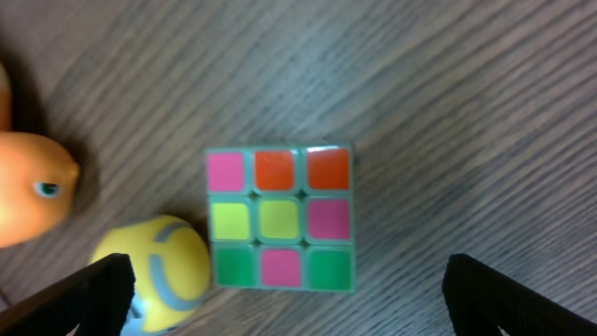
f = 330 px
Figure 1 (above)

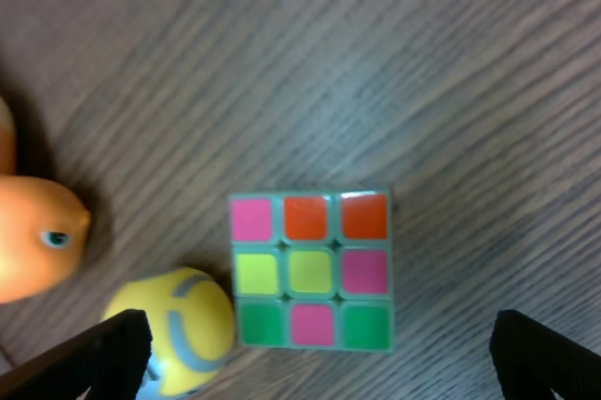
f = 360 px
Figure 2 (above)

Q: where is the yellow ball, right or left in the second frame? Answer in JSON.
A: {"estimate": "left"}
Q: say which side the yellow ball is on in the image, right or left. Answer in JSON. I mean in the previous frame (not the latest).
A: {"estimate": "left"}
